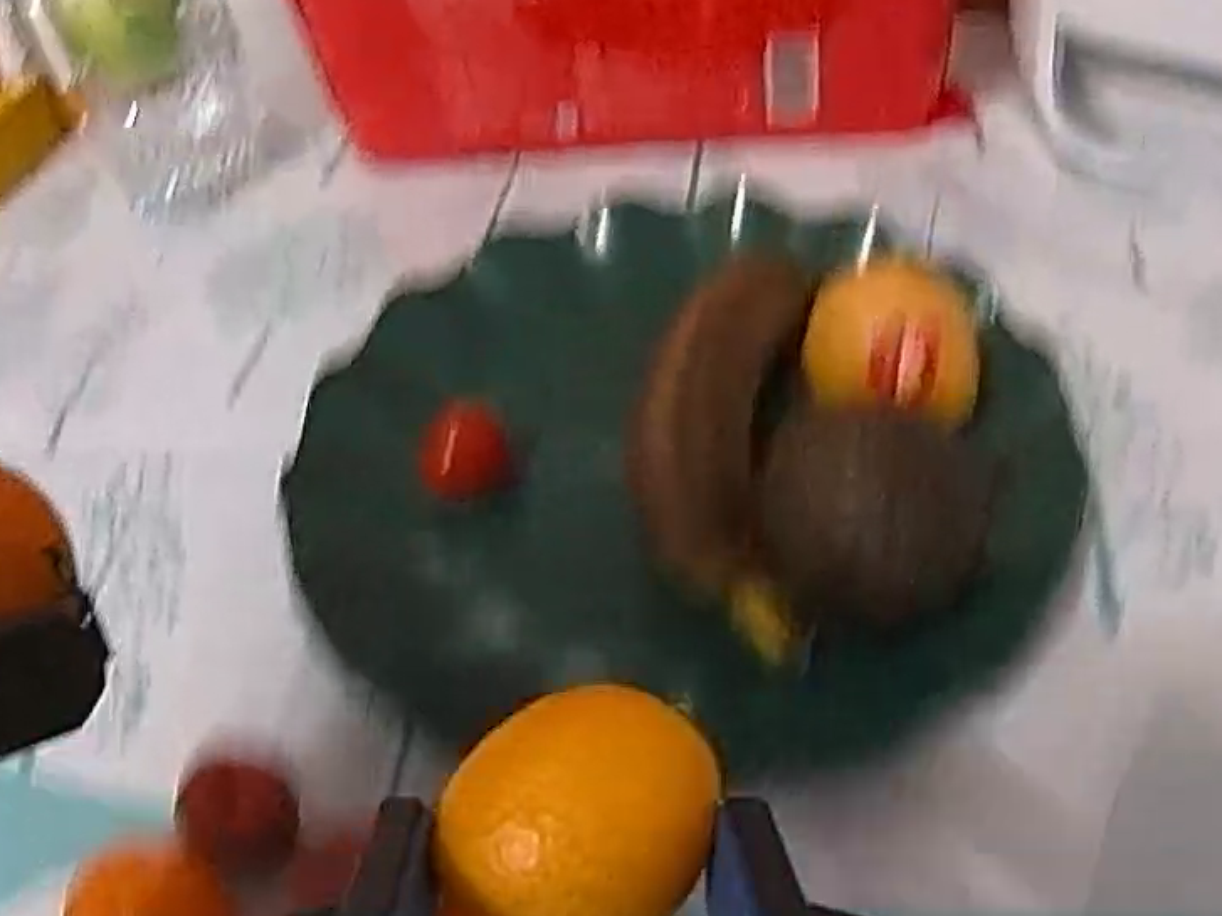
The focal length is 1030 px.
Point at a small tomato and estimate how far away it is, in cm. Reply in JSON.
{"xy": [463, 449], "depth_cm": 30.6}
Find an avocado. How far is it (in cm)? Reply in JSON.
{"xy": [879, 496], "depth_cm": 23.4}
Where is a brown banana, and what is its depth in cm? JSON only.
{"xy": [703, 412], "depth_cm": 28.0}
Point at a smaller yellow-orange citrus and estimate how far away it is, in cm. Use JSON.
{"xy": [577, 824], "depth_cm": 10.6}
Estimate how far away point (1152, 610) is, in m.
0.263
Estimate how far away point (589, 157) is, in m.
0.444
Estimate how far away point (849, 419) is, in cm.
24.4
